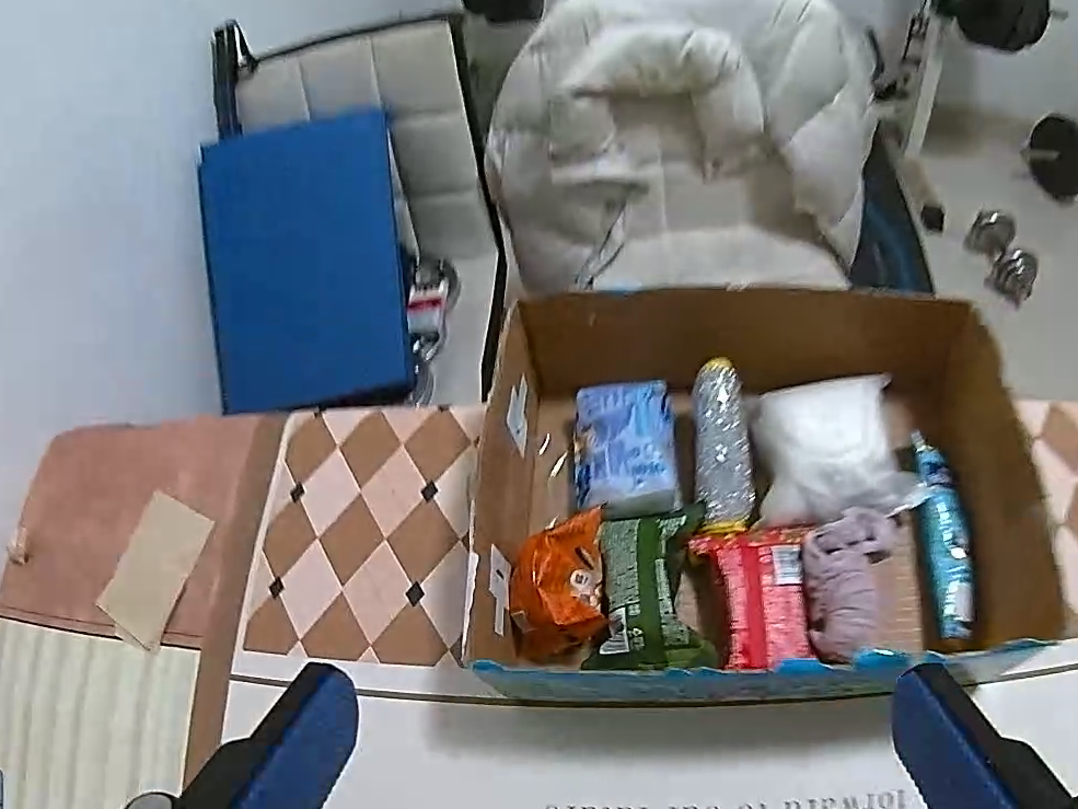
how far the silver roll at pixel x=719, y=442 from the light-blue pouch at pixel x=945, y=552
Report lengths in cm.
Around 17.9 centimetres.
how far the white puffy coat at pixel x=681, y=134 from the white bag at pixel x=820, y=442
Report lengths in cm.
Around 71.1 centimetres.
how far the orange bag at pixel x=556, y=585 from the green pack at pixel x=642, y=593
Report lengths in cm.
Around 5.4 centimetres.
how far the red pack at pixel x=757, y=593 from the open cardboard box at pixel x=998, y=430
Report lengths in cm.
Around 20.4 centimetres.
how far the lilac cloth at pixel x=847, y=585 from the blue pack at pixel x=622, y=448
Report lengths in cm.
Around 17.5 centimetres.
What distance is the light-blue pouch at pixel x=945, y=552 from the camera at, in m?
Around 0.431 metres.
